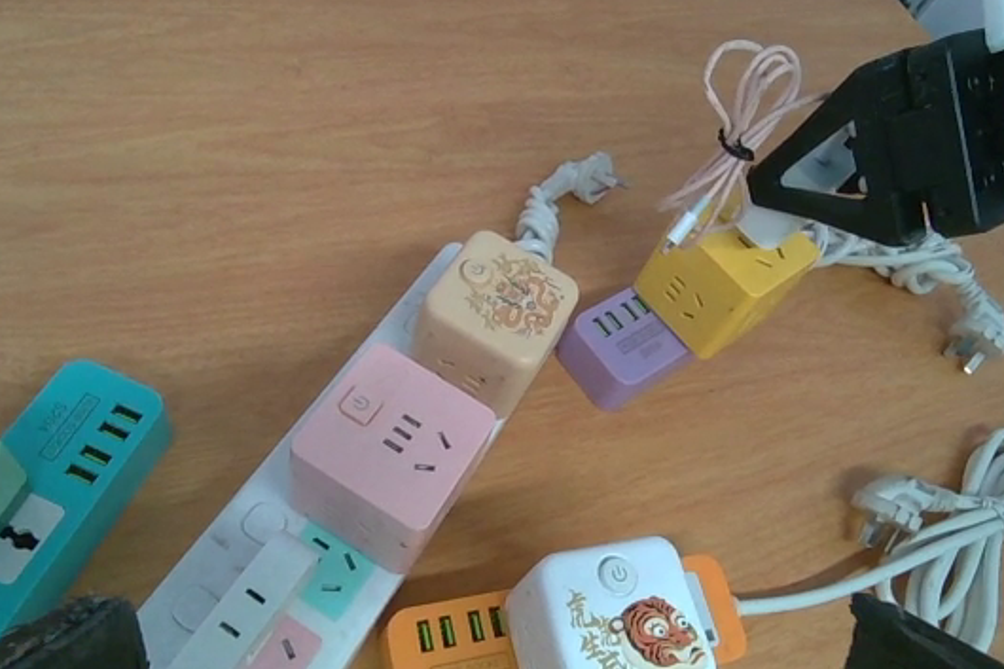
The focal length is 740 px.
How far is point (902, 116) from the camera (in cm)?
25.0
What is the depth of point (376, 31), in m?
0.523
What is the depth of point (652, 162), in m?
0.520
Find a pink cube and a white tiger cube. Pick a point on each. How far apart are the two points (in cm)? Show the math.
Pink cube: at (383, 455), depth: about 27.0 cm
White tiger cube: at (607, 632), depth: about 25.4 cm
Offset across the image: about 9.8 cm
Depth offset = 27.0 - 25.4 = 1.6 cm
Total distance = sqrt(offset across the image^2 + depth offset^2) = sqrt(9.8^2 + 1.6^2) = 9.9 cm
